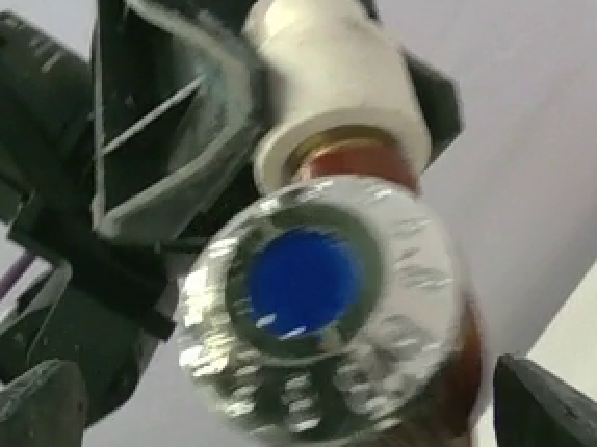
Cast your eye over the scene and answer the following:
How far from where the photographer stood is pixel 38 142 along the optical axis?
0.33 metres

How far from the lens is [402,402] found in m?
0.10

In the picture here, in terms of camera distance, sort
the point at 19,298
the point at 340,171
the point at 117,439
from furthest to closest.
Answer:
the point at 117,439 → the point at 19,298 → the point at 340,171

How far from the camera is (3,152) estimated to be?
0.33 m

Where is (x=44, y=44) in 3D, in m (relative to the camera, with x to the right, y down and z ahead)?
(-0.094, -0.066, 0.337)

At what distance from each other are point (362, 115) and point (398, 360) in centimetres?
9.1

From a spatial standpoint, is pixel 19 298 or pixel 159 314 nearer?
pixel 159 314

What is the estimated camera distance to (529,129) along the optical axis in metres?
0.74

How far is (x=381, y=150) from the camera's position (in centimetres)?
18.5

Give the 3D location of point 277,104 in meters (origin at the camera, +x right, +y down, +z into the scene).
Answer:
(-0.004, -0.024, 0.187)

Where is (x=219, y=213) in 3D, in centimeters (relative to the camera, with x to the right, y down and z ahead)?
(-2.2, -0.3, 25.3)

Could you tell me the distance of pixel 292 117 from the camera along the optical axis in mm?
184

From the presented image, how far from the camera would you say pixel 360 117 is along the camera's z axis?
7.26 inches

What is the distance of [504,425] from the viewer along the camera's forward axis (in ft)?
0.47

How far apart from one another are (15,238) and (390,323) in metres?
0.27

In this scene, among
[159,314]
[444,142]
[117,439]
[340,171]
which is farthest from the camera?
[117,439]

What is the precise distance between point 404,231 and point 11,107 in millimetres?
253

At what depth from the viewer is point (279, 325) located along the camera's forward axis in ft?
0.35

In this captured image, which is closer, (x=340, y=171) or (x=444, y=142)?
(x=340, y=171)

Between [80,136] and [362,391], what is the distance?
24.7cm

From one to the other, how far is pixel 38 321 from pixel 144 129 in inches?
5.86

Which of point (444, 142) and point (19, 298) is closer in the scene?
point (444, 142)

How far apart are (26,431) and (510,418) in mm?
72
